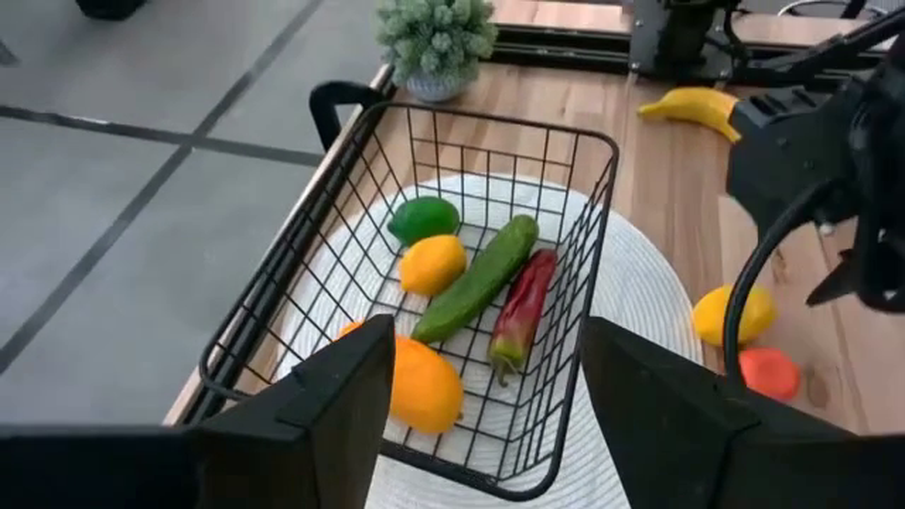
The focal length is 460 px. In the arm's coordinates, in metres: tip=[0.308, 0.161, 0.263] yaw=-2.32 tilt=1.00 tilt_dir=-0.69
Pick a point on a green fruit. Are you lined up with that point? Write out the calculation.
Green fruit: at (423, 219)
Where the gripper would land if lowered vertically: (504, 479)
Error right in the image ≈ -0.063 m
Error up in the image ≈ 0.246 m
Image right, in the arm's axes = (cos(yaw), sin(yaw)) = (cos(-2.32), sin(-2.32)) = (-0.681, -0.732)
Image up, in the arm's axes = (-sin(yaw), cos(yaw)) = (0.732, -0.681)
Move = error right × image right + error up × image up = -0.063 × (-0.681, -0.732) + 0.246 × (0.732, -0.681) = (0.223, -0.121) m
Goal = tip + move = (0.308, 0.161) + (0.223, -0.121) = (0.531, 0.040) m
Distance to move = √(0.223² + (-0.121)²) = 0.254 m
Lined up (within 0.02 m)? 0.254 ≥ 0.02, so no
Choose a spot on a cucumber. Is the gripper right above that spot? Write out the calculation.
Cucumber: at (481, 277)
Where the gripper would land if lowered vertically: (504, 479)
Error right in the image ≈ -0.010 m
Error up in the image ≈ 0.181 m
Image right, in the arm's axes = (cos(yaw), sin(yaw)) = (cos(-2.32), sin(-2.32)) = (-0.681, -0.732)
Image up, in the arm's axes = (-sin(yaw), cos(yaw)) = (0.732, -0.681)
Move = error right × image right + error up × image up = -0.010 × (-0.681, -0.732) + 0.181 × (0.732, -0.681) = (0.139, -0.116) m
Goal = tip + move = (0.308, 0.161) + (0.139, -0.116) = (0.447, 0.045) m
Distance to move = √(0.139² + (-0.116)²) = 0.181 m
Lined up (within 0.02 m)? 0.181 ≥ 0.02, so no
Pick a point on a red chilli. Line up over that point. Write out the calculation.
Red chilli: at (522, 306)
Where the gripper would land if lowered vertically: (504, 479)
Error right in the image ≈ 0.024 m
Error up in the image ≈ 0.151 m
Image right, in the arm's axes = (cos(yaw), sin(yaw)) = (cos(-2.32), sin(-2.32)) = (-0.681, -0.732)
Image up, in the arm's axes = (-sin(yaw), cos(yaw)) = (0.732, -0.681)
Move = error right × image right + error up × image up = 0.024 × (-0.681, -0.732) + 0.151 × (0.732, -0.681) = (0.094, -0.120) m
Goal = tip + move = (0.308, 0.161) + (0.094, -0.120) = (0.402, 0.041) m
Distance to move = √(0.094² + (-0.120)²) = 0.152 m
Already lined up (within 0.02 m)? 0.152 ≥ 0.02, so no
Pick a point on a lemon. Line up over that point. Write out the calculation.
Lemon: at (430, 265)
Where the gripper would land if lowered vertically: (504, 479)
Error right in the image ≈ -0.054 m
Error up in the image ≈ 0.190 m
Image right, in the arm's axes = (cos(yaw), sin(yaw)) = (cos(-2.32), sin(-2.32)) = (-0.681, -0.732)
Image up, in the arm's axes = (-sin(yaw), cos(yaw)) = (0.732, -0.681)
Move = error right × image right + error up × image up = -0.054 × (-0.681, -0.732) + 0.190 × (0.732, -0.681) = (0.176, -0.090) m
Goal = tip + move = (0.308, 0.161) + (0.176, -0.090) = (0.484, 0.071) m
Distance to move = √(0.176² + (-0.090)²) = 0.198 m
Already lined up (within 0.02 m)? 0.198 ≥ 0.02, so no
